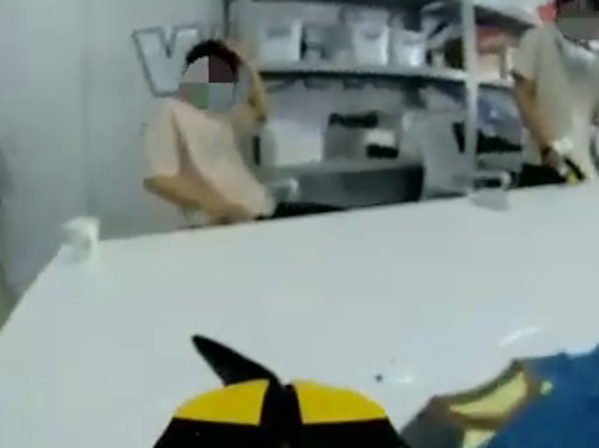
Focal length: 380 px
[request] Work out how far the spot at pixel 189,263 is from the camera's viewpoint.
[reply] 70.4 cm, roughly.
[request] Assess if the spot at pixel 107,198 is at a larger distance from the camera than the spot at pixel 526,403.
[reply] Yes
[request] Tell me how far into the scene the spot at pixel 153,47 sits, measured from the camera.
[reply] The spot at pixel 153,47 sits about 219.0 cm away.
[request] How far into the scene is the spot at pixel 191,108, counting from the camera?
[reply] 143.6 cm or so.
